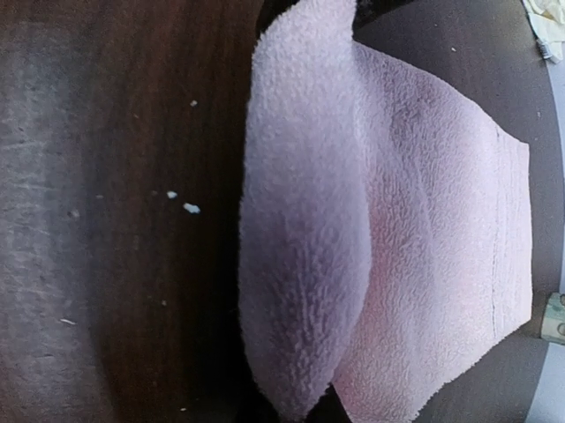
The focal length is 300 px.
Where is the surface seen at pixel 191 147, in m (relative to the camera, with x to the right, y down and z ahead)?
(-0.029, -0.019, 0.085)

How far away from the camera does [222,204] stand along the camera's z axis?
9.0 cm

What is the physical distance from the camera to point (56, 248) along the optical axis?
0.07 m

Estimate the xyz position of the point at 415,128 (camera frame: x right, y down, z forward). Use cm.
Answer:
(5.7, -3.6, 12.1)

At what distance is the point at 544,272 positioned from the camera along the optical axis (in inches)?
11.03

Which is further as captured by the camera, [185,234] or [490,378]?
[490,378]

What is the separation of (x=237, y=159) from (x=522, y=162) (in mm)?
262

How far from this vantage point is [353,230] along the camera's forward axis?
64 millimetres

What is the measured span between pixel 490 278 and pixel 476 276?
1.00 inches

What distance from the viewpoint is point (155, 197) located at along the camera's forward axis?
8.0 cm

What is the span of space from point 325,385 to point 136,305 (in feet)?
0.19

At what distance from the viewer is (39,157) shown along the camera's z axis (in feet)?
0.21

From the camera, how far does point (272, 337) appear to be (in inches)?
2.38

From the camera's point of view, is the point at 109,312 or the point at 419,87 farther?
the point at 419,87

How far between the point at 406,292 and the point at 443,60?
0.14m

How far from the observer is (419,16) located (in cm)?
14.4

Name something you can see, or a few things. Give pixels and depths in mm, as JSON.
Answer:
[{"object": "pink towel", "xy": [441, 264], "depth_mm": 129}]

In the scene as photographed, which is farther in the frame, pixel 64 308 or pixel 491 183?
pixel 491 183
